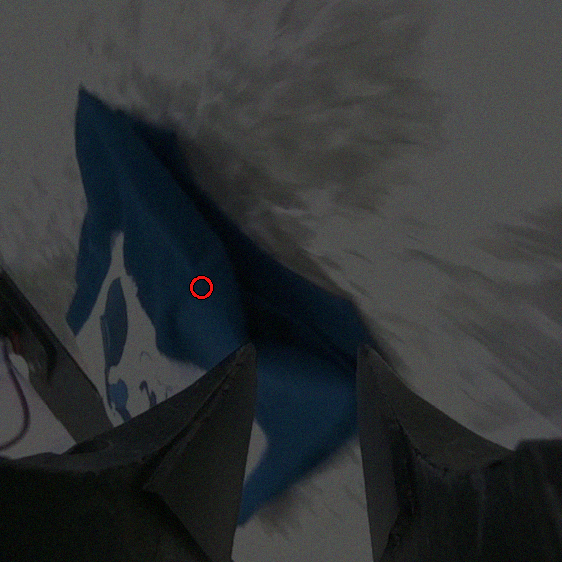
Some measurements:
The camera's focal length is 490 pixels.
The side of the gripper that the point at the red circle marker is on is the left.
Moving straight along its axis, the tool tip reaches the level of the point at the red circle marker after 2.5 inches.
